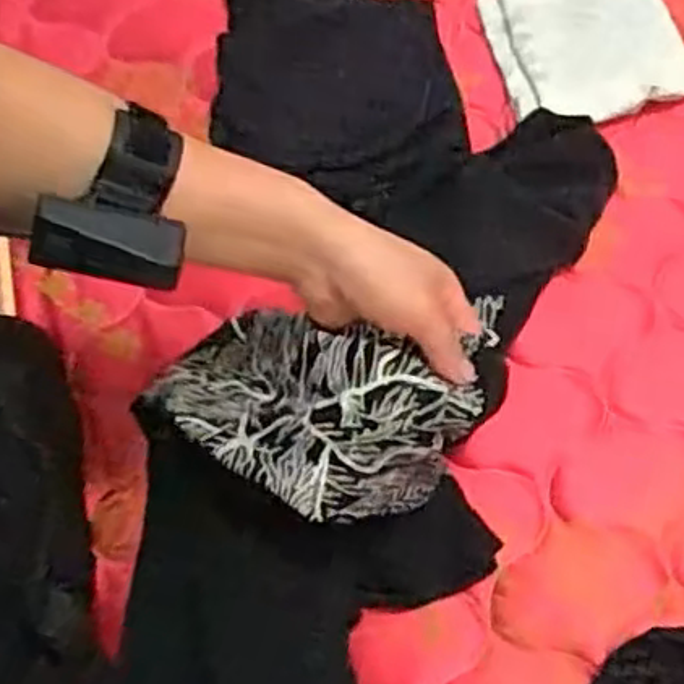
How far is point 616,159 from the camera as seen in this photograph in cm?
78.7

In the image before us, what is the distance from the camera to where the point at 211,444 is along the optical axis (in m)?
0.598

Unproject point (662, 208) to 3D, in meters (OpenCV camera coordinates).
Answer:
(0.260, -0.109, 0.773)

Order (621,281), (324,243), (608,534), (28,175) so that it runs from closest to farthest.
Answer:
(28,175), (324,243), (608,534), (621,281)

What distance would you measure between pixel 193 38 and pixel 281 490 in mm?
472

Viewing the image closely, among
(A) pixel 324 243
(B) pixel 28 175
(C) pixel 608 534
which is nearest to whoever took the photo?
(B) pixel 28 175

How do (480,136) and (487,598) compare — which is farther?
(480,136)

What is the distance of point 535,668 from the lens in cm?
63.6

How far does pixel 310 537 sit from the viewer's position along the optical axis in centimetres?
66.9

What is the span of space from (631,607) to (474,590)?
0.105m

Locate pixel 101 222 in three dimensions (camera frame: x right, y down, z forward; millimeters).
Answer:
(-113, -56, 459)

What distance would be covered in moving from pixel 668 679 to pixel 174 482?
1.135 ft

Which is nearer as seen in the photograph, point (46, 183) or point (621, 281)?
point (46, 183)

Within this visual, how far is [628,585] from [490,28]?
0.478 metres

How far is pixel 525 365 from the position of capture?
724mm

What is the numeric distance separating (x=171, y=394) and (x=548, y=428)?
27.2 centimetres

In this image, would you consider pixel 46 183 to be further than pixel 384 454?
No

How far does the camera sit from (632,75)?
0.775 m

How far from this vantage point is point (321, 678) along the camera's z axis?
0.639m

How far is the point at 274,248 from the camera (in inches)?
20.22

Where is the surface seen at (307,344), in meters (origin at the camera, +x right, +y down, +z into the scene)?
(-0.020, 0.001, 0.563)

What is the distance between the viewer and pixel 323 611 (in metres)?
0.653

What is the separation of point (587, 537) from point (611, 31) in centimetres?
42.4
